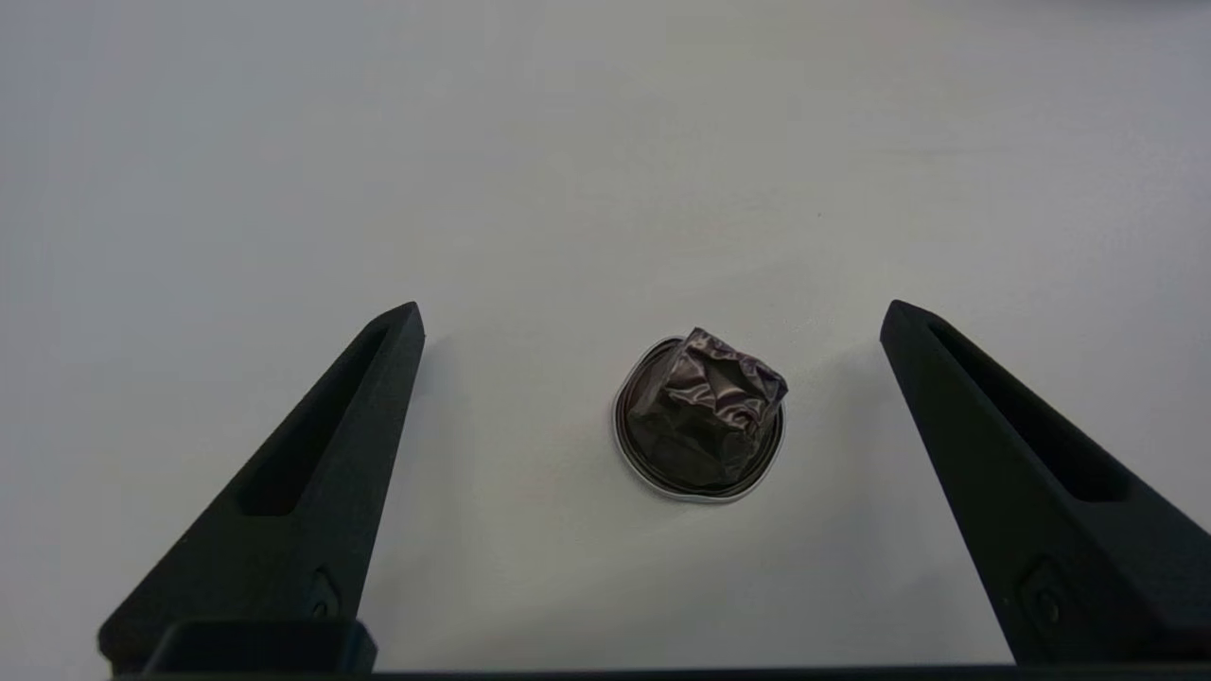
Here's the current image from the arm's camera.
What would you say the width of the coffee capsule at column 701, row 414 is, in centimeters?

3.4 cm

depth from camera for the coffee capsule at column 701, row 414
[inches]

4.2 in

